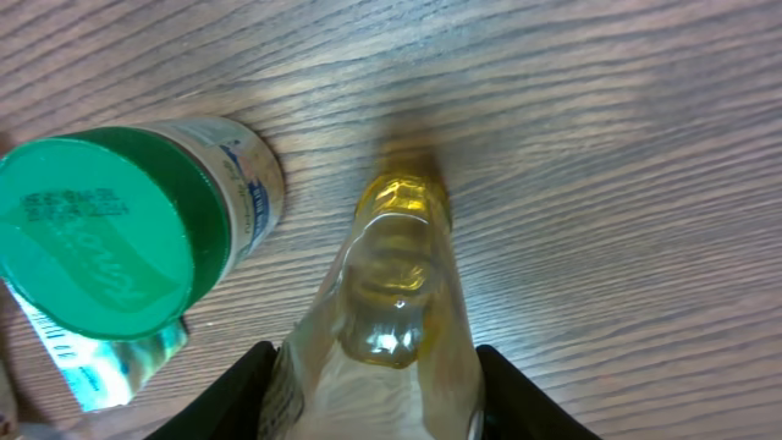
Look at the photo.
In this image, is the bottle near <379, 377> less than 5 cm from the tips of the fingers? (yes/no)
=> yes
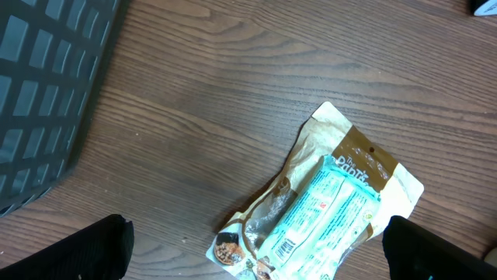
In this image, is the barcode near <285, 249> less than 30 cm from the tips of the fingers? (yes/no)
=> yes
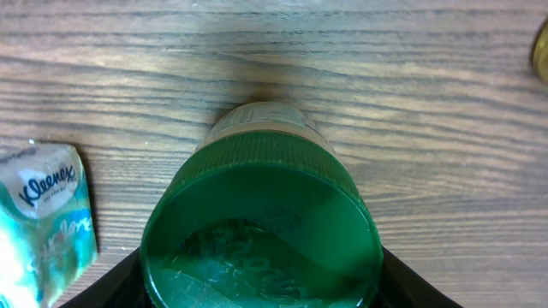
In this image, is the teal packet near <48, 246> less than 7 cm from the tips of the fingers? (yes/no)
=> no
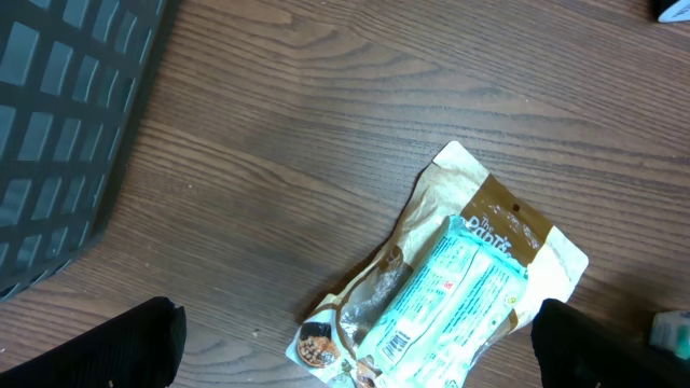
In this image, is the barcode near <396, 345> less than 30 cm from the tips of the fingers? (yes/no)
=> yes
